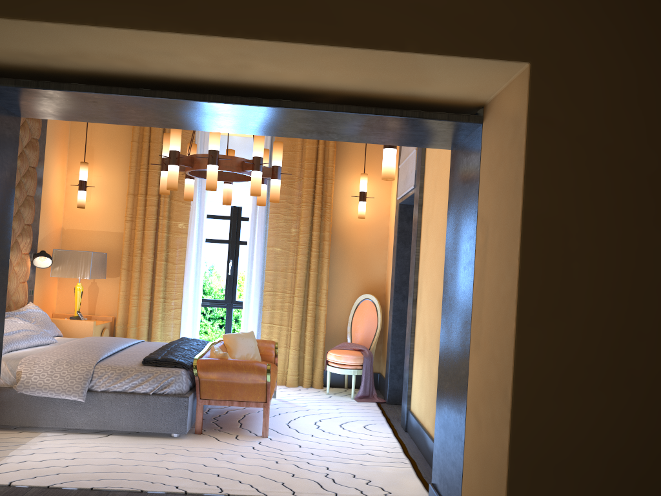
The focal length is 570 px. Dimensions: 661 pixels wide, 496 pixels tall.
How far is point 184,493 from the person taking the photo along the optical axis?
3369mm

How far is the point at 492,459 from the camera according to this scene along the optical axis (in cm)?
232

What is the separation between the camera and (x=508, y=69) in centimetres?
228

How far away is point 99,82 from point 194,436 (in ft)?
9.27

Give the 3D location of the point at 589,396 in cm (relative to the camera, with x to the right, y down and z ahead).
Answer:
(98, 52, 218)

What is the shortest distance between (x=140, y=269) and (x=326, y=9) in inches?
201

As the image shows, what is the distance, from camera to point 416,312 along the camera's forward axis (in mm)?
5095

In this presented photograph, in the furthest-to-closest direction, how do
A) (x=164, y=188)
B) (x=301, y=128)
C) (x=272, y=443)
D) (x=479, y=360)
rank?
(x=164, y=188) > (x=272, y=443) > (x=301, y=128) > (x=479, y=360)

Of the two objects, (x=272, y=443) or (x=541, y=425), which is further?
(x=272, y=443)

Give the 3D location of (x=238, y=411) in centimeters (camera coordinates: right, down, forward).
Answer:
(-87, 142, 539)

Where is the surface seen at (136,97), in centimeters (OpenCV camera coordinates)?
(-91, -76, 267)

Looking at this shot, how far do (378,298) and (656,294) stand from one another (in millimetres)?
4827

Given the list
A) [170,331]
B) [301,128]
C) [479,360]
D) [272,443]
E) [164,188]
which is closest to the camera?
[479,360]

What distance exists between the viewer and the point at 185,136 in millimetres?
6735

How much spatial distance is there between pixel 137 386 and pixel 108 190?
3.26m

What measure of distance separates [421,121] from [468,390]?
51.3 inches

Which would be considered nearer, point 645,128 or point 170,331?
point 645,128

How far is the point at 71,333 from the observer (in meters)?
6.09

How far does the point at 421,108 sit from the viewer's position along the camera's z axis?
2.87m

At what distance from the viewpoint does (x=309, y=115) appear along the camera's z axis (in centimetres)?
280

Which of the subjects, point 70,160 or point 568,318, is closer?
point 568,318

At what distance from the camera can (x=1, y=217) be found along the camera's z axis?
121 inches

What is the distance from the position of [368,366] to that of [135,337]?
2.71 metres
